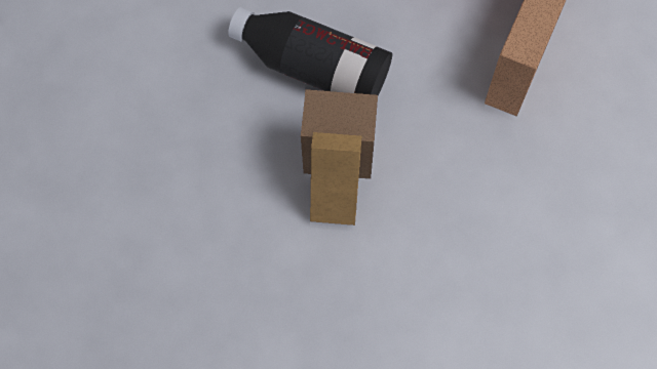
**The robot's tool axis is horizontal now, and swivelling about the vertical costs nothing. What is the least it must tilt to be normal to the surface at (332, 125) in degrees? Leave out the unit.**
90

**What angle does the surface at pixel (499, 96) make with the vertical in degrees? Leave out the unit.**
0

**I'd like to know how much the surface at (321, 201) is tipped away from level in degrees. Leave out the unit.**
70

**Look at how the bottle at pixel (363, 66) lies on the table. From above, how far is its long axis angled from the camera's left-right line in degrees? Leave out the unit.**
25

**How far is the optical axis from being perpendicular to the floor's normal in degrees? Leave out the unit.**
69

